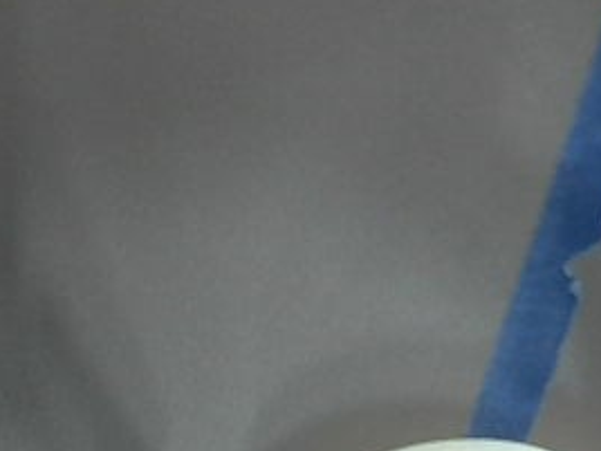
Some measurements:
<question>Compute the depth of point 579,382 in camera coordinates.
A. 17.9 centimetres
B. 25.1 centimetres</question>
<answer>A</answer>
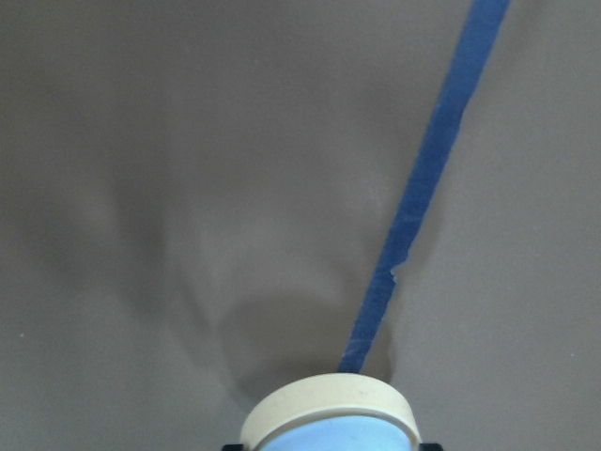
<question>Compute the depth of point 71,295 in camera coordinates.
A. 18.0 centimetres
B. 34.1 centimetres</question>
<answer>A</answer>
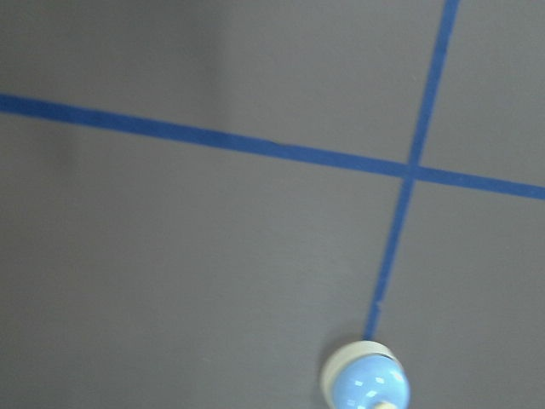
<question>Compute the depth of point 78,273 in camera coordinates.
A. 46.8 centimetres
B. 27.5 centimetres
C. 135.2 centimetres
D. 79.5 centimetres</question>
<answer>B</answer>
